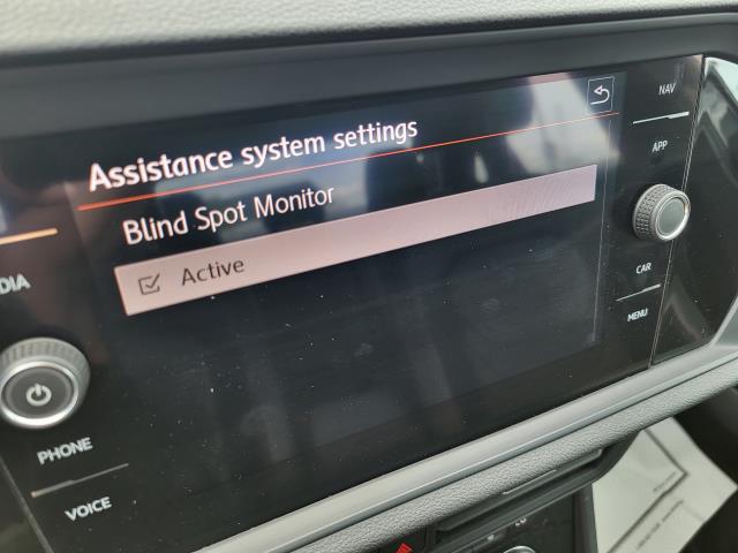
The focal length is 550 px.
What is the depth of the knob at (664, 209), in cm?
21.0
